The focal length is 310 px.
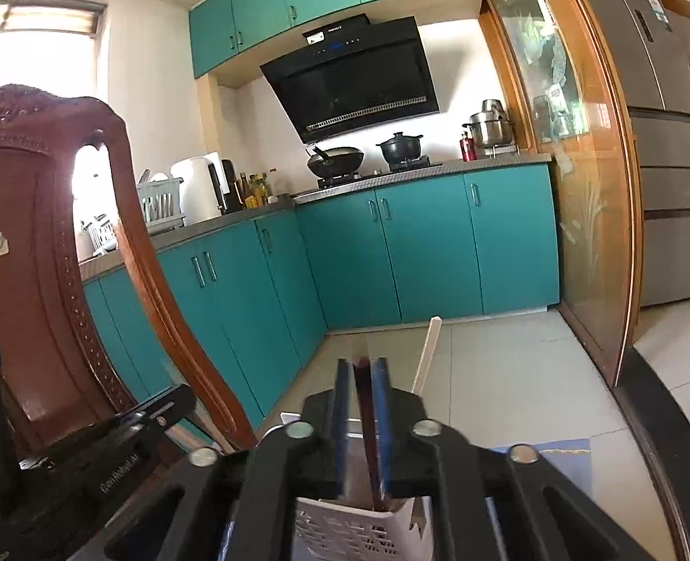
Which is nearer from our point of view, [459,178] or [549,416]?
[549,416]

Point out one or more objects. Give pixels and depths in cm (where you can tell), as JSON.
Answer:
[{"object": "white chopstick", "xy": [428, 353], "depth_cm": 21.2}, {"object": "dark red chopstick", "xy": [368, 418]}, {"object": "blue mat", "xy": [573, 470], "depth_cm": 24.3}]

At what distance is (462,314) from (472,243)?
371 mm

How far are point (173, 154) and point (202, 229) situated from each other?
33.74 inches

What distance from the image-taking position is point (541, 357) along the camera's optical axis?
3.516ft

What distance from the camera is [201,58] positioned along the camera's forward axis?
1.491m

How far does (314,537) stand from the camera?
0.217m

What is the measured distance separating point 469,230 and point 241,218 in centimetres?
99.6

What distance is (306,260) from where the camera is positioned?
1621mm

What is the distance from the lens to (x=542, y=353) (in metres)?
1.096

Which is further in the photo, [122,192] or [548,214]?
[548,214]

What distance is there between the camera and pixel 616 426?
60.8 cm

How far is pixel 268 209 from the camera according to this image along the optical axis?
1332mm

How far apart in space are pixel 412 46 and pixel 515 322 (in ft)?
5.093

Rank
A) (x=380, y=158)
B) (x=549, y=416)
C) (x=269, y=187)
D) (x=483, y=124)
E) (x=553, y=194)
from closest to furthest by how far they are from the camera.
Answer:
(x=549, y=416) → (x=553, y=194) → (x=483, y=124) → (x=380, y=158) → (x=269, y=187)

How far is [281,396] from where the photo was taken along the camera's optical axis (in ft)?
4.040

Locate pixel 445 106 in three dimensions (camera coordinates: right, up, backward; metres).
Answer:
(0.598, 1.069, -1.634)

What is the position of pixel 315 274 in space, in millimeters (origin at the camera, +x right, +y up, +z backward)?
(-154, 33, -1661)
